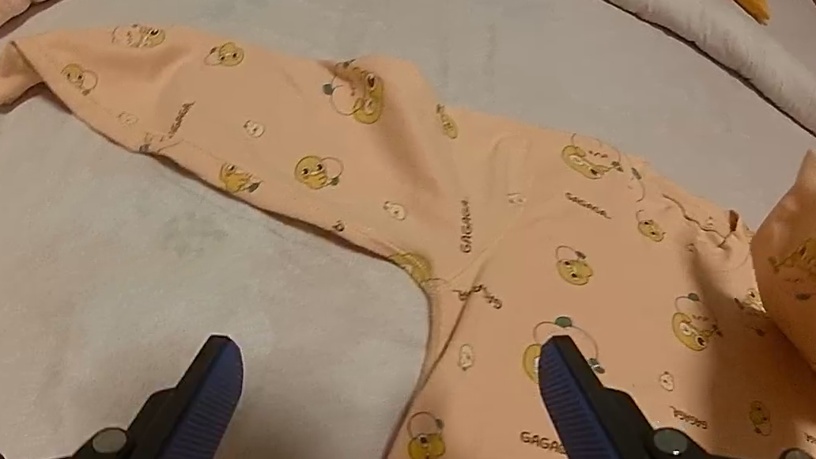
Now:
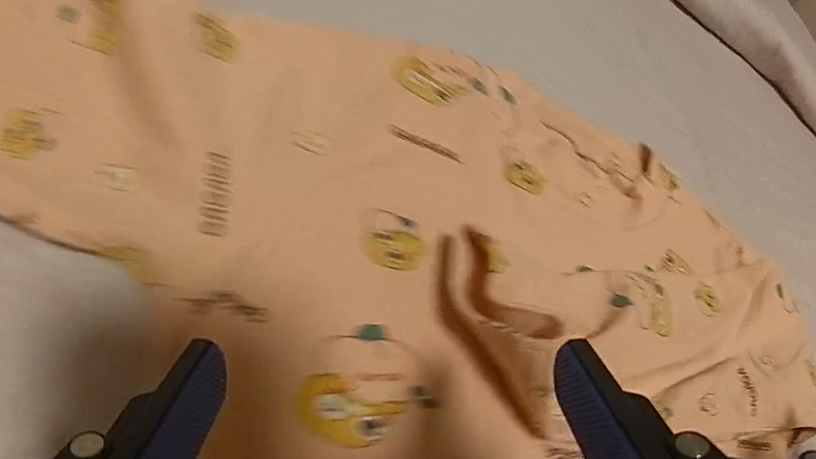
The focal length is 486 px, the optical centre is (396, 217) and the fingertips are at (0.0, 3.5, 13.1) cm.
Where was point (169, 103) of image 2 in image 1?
[428, 164]
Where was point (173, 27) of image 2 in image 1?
[423, 111]
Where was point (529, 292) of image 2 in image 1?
[658, 308]
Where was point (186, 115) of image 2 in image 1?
[440, 173]
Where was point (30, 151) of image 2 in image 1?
[323, 185]
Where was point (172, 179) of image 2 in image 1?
[436, 215]
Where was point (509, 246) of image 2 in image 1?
[643, 276]
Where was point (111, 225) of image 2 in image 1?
[403, 239]
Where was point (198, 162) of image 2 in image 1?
[456, 206]
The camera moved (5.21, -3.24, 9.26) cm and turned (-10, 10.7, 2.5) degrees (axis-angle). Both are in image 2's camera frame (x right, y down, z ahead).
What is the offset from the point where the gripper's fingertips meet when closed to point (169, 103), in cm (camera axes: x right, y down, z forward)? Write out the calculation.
Same point in image 1: (428, 164)
Lens distortion: too large to triangulate
Depth by eye ~ 16.8 cm
Right of the camera ~ -8.7 cm
Down from the camera ~ -4.3 cm
Offset = (right, down, depth) - fingertips = (-8.7, -4.3, 16.8) - (0.0, 3.5, 13.1) = (-8.7, -7.8, 3.7) cm
Would closing now pinch that exact spot? no
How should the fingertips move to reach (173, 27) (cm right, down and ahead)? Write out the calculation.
Same point in image 1: (423, 111)
Lens distortion: too large to triangulate
Depth by eye ~ 17.4 cm
Right of the camera ~ -9.2 cm
Down from the camera ~ -7.8 cm
Offset = (right, down, depth) - fingertips = (-9.2, -7.8, 17.4) - (0.0, 3.5, 13.1) = (-9.2, -11.3, 4.3) cm
Would closing now pinch that exact spot? no
